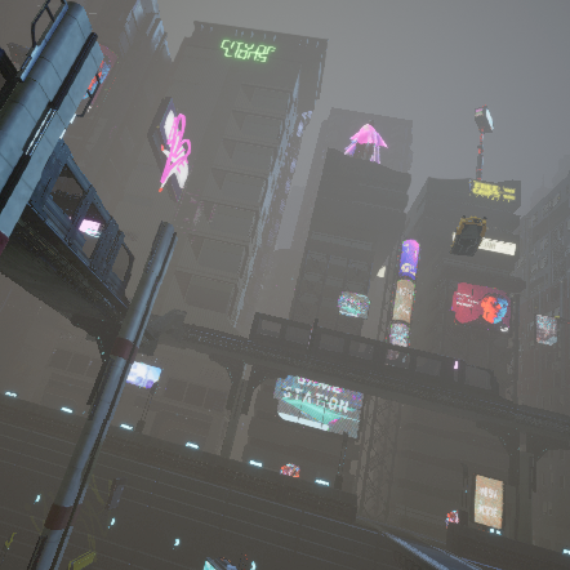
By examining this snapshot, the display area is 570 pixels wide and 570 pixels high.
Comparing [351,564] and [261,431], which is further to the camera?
[261,431]

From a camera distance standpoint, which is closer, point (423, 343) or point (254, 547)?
point (254, 547)

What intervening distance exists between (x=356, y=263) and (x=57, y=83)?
4516cm

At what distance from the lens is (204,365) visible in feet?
174

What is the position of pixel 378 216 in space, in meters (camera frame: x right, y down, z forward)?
(12.04, -9.11, 56.11)

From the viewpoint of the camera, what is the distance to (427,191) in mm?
57907

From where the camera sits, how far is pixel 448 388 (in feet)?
124

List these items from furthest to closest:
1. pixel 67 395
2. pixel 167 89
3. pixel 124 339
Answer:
1. pixel 167 89
2. pixel 67 395
3. pixel 124 339

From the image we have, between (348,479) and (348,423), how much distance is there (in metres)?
5.52

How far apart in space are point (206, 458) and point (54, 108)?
2982 centimetres

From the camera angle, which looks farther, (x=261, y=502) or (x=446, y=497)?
(x=446, y=497)

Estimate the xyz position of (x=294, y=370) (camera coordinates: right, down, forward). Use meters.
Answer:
(0.74, 8.23, 39.71)

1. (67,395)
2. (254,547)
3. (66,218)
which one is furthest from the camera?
(67,395)

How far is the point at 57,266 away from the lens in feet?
57.4

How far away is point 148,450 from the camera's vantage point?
112 ft

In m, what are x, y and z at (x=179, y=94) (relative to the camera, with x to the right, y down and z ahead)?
(-18.15, -32.35, 69.19)

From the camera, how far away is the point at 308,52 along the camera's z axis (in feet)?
242

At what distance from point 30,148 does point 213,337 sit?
27601 mm

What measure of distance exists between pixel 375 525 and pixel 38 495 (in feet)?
93.8

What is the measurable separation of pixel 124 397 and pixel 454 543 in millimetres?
37452

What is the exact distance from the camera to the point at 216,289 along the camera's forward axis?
2225 inches

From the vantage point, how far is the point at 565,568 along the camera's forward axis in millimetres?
32896

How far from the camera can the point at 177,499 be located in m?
32.6
